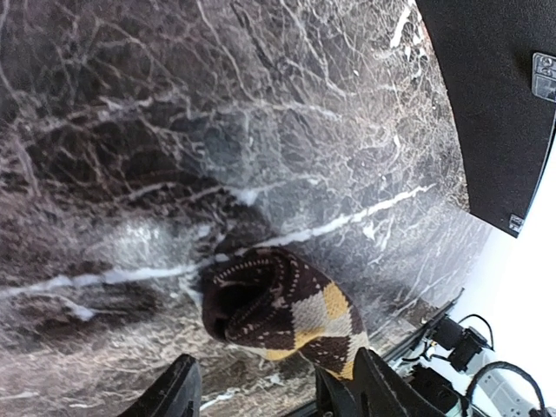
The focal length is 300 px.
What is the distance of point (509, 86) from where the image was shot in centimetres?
11.7

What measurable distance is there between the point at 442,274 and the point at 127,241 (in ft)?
1.38

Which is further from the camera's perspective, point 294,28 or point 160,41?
point 294,28

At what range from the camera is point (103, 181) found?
0.07m

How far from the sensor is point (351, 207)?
0.491ft

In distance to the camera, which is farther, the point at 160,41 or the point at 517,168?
the point at 517,168

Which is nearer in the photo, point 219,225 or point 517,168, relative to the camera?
point 219,225

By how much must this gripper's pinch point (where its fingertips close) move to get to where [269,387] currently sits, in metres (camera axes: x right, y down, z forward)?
(-0.003, 0.077, 0.101)

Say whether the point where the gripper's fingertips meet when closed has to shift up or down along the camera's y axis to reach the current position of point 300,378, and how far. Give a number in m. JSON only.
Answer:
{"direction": "down", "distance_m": 0.086}

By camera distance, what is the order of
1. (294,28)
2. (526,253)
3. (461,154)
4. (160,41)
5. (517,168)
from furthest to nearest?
1. (526,253)
2. (461,154)
3. (517,168)
4. (294,28)
5. (160,41)

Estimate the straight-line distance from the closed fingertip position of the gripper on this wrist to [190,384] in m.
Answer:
0.03

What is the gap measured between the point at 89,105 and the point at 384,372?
0.346ft

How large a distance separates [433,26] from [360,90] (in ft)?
0.22

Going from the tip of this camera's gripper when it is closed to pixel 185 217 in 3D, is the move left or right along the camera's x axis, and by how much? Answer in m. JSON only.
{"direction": "left", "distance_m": 0.030}

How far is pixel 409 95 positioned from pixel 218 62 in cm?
11.1

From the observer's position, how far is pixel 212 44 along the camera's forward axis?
0.245 ft

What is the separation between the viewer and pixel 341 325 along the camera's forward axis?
10.4 centimetres

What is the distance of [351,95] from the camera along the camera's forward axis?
11.5 cm

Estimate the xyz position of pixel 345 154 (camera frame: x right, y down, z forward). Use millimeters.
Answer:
(33, -25, 129)

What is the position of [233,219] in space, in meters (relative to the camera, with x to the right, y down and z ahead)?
(-0.013, 0.004, 0.107)

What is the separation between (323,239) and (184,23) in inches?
4.48

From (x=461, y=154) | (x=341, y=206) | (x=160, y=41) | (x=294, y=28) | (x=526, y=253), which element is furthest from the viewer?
(x=526, y=253)

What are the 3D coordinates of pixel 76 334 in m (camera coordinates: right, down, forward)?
(-0.070, 0.045, 0.085)

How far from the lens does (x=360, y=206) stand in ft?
0.51

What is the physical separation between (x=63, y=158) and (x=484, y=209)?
382mm

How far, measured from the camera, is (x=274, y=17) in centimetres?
8.1

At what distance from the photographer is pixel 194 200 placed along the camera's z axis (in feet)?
0.31
